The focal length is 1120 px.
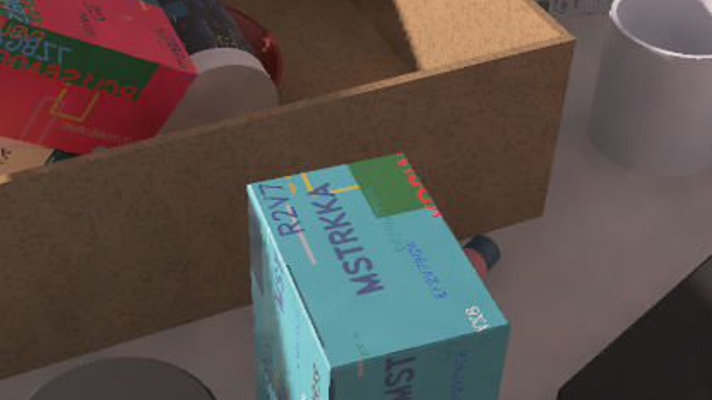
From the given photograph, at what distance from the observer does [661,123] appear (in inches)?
25.64

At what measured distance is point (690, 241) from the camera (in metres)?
0.634

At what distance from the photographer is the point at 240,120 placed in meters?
0.508

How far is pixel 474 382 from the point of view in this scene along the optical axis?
1.243 ft

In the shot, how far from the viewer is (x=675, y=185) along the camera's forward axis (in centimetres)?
67.0

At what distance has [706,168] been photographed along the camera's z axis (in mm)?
682
